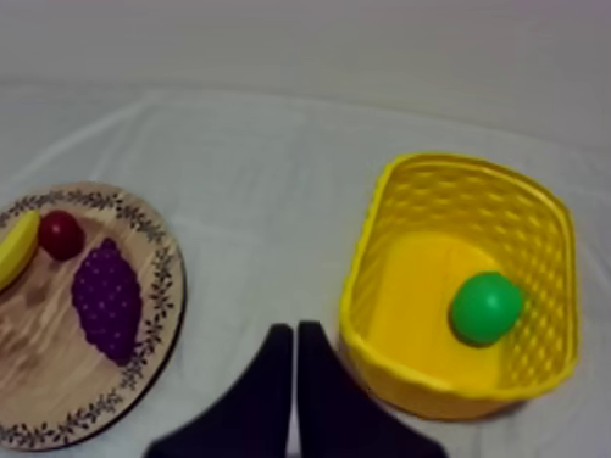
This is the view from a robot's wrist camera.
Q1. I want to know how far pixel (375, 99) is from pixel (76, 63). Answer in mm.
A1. It's about 445 mm.

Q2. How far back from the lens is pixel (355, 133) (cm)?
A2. Looks like 56.6 cm.

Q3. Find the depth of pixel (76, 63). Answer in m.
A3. 0.626 m or so.

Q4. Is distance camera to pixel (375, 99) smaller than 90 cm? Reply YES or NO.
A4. YES

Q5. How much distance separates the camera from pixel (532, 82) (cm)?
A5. 52.2 cm, roughly.

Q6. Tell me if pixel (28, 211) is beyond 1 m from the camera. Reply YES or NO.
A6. NO

